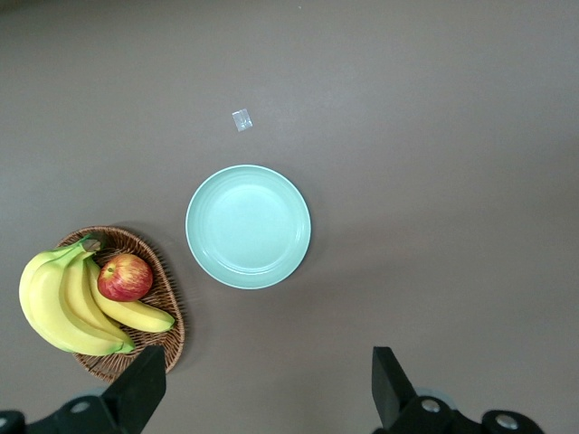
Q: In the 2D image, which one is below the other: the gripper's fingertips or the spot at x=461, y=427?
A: In the 2D image, the spot at x=461, y=427 is below the gripper's fingertips.
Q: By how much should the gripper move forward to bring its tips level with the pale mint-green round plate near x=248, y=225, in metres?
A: 0.410 metres ahead.
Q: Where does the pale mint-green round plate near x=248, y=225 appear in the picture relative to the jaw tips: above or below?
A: In the picture, the pale mint-green round plate near x=248, y=225 is above the jaw tips.
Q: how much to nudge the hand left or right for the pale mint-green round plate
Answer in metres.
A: Roughly 0.062 metres to the left.
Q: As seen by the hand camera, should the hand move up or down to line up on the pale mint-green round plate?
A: Move up in the image.
